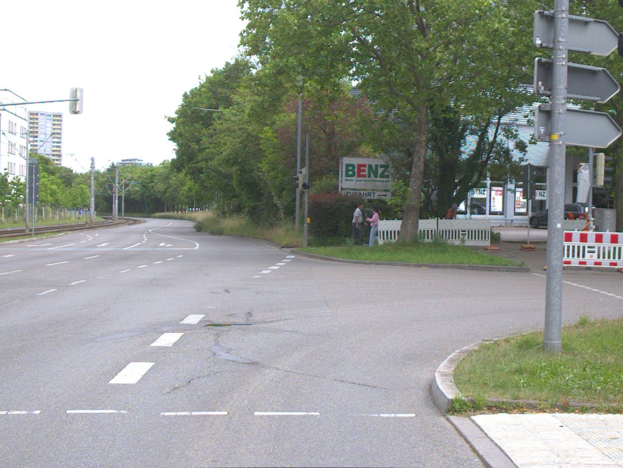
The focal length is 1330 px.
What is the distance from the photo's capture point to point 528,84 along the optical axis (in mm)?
46618

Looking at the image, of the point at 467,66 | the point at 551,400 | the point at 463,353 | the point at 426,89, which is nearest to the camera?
the point at 551,400

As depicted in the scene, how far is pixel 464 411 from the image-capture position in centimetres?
996

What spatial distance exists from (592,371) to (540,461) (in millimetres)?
3319

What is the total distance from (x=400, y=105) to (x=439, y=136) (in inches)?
74.5

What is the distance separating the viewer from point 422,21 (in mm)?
41339

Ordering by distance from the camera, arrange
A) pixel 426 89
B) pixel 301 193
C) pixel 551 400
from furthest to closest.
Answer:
pixel 301 193, pixel 426 89, pixel 551 400

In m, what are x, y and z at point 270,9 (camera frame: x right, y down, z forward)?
(-1.38, -7.38, 44.24)

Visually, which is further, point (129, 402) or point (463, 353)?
point (463, 353)

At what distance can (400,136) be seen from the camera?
49604 mm

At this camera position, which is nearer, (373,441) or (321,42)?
(373,441)

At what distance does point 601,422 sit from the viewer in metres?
9.70

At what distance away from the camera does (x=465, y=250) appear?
1696 inches

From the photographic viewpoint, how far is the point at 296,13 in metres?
40.0

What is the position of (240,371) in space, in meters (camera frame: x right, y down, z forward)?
(-0.68, 1.30, 12.72)

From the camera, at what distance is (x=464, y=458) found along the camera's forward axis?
8.47 m

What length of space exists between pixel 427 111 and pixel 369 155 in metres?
8.55

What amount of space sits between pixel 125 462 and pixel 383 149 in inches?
1755

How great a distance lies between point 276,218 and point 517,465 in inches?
2561

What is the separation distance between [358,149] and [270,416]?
1646 inches

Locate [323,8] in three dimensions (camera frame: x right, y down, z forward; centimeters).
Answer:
(38, -683, 4077)

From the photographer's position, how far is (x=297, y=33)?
135 feet

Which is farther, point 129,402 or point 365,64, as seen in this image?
point 365,64
